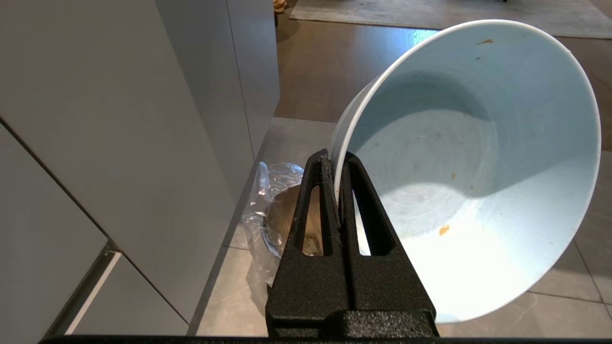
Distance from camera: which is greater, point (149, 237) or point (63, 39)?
Point (149, 237).
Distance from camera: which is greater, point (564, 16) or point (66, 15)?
Point (564, 16).
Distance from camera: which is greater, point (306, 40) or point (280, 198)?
Point (306, 40).
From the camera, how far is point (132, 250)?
41.8 centimetres.
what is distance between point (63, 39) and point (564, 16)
264.4 centimetres.
